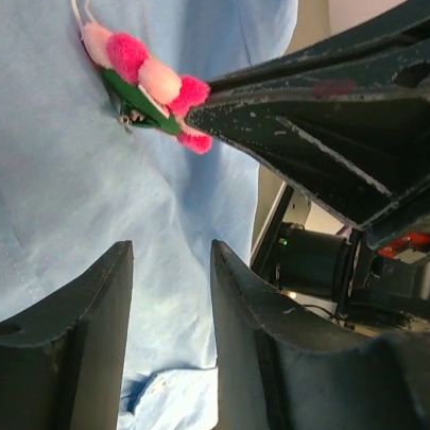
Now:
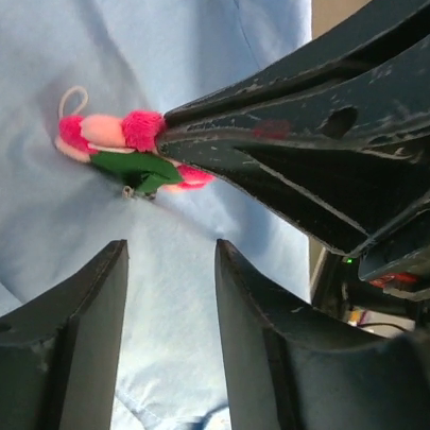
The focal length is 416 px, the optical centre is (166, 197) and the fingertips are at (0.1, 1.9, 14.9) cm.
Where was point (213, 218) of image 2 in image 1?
[171, 157]
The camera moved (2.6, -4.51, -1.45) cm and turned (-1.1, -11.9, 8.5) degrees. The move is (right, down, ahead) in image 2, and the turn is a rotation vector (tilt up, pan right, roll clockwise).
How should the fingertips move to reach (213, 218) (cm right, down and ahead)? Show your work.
Same point in image 1: (171, 157)
Lens distortion: small
Without the rotation = (171, 157) rotated by (1.1, 11.9, -8.5) degrees = (252, 141)
Shift in y = 141 − 218 = -77 px
Pixels from centre = 141 − 197 = -56 px
Depth = (focal length × move down − pixels from centre × move ahead) ÷ shift = (416 × (-4.51) − (-56) × (-1.45)) ÷ (-77) = (-1876.16 − 81.2) ÷ (-77) = -1957.36 ÷ (-77) = 25.4 cm
Right of the camera = (x − centre x) × depth ÷ focal length = (213 − 166) × 25.4 ÷ 416 = 2.9 cm
Down from the camera = (y − centre y) × depth ÷ focal length = (218 − 197) × 25.4 ÷ 416 = 1.3 cm
From the fingertips = (right, down, depth) − fingertips = (2.9, 1.3, 25.4) − (0.1, 1.9, 14.9) = (2.8, -0.6, 10.5) cm
Would closing now pinch that exact spot? no
